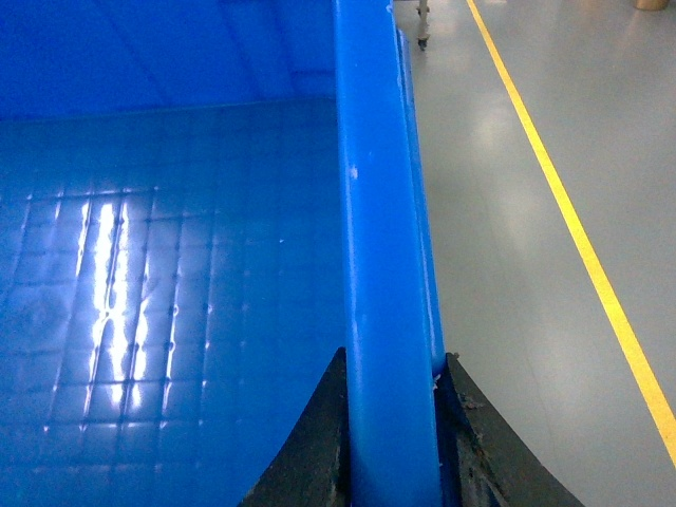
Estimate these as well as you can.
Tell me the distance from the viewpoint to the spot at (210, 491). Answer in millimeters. 214 mm
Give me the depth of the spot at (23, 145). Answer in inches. 11.8 in
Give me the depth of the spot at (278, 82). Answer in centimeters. 27.7 cm
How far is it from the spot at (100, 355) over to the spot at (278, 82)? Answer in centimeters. 20.2 cm
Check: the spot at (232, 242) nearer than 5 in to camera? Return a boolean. false
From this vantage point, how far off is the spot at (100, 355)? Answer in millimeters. 246 mm
